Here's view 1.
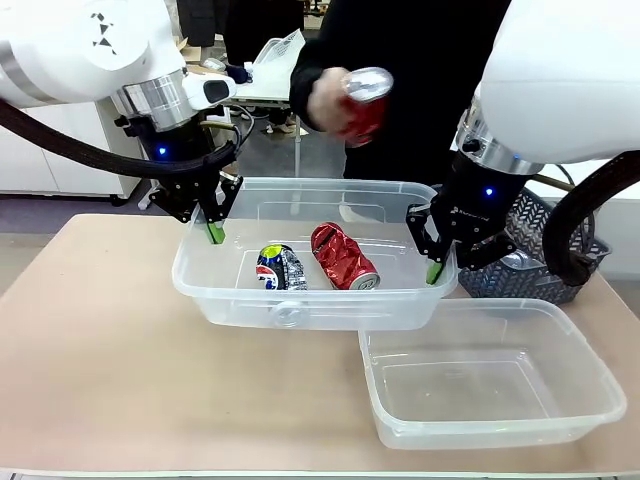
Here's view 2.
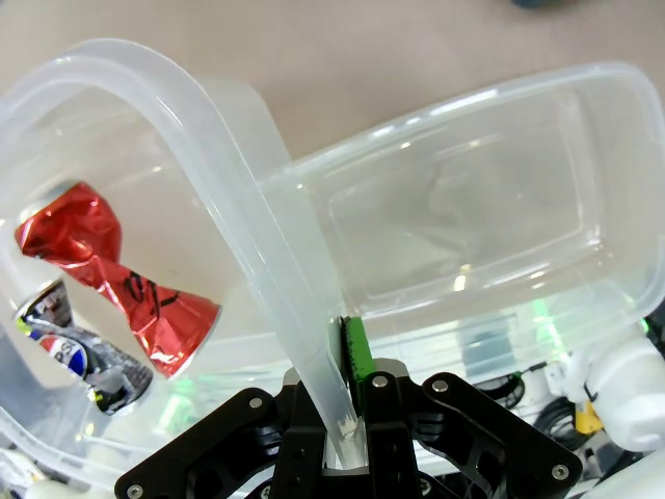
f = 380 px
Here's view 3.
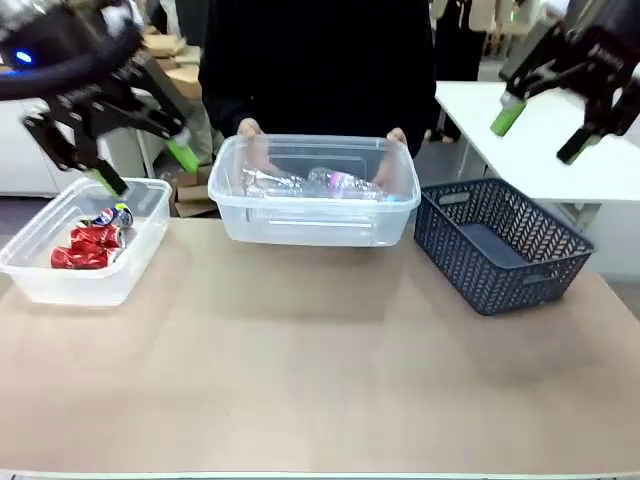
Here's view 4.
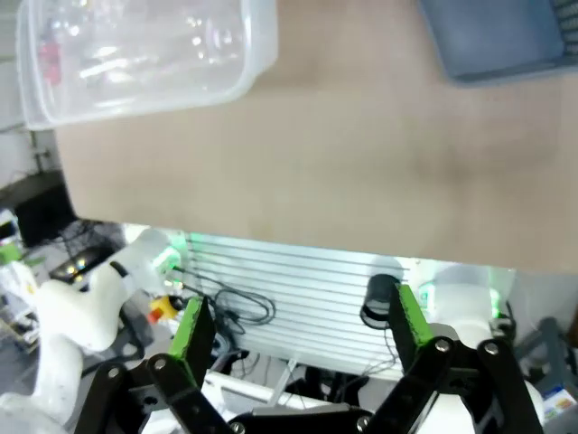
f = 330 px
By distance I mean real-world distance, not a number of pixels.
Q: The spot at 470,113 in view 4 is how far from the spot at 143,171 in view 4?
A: 0.611 meters
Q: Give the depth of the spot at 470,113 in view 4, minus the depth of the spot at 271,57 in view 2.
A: 0.095 meters
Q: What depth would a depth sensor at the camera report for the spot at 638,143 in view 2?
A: 0.268 meters
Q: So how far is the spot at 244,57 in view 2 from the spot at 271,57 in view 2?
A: 0.025 meters
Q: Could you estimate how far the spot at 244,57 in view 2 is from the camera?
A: 0.295 meters
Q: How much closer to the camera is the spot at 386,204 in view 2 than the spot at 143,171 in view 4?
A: 0.305 meters
